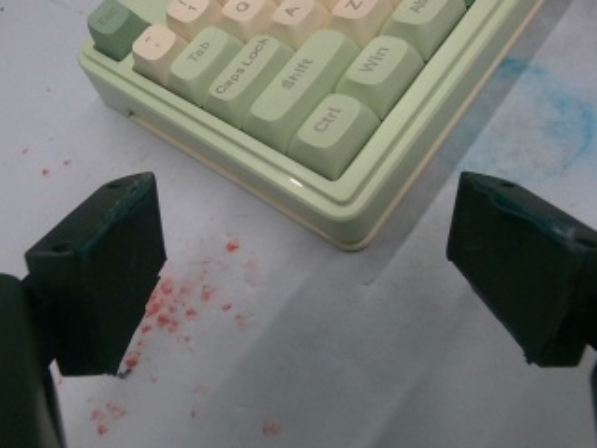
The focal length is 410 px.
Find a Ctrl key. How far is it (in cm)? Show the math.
Position in the image: (336, 131)
Opposite edges: (309, 166), (358, 100)
Apparent span = √((358 − 309)² + (166 − 100)²) = 82 px
Real span ≈ 2.3 cm
Depth = focal length × real span ÷ apparent span = 410 × 2.3 ÷ 82 = 11.5 cm
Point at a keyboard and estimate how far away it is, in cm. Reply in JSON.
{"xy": [310, 94], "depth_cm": 11.9}
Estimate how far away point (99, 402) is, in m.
0.13
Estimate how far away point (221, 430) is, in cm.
11.6
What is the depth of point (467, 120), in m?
0.13
